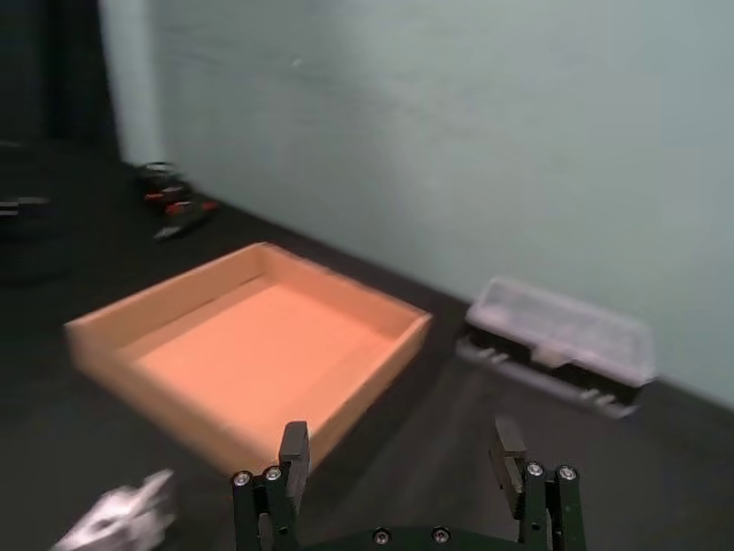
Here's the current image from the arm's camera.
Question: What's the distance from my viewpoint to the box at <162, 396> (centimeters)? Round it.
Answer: 29 cm

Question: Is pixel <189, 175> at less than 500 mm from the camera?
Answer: No

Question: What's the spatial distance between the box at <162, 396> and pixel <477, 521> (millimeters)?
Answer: 217 mm

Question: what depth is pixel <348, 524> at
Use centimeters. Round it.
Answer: 27 cm

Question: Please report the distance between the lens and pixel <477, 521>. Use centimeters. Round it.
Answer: 28 cm

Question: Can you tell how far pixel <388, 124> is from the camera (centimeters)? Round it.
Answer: 78 cm

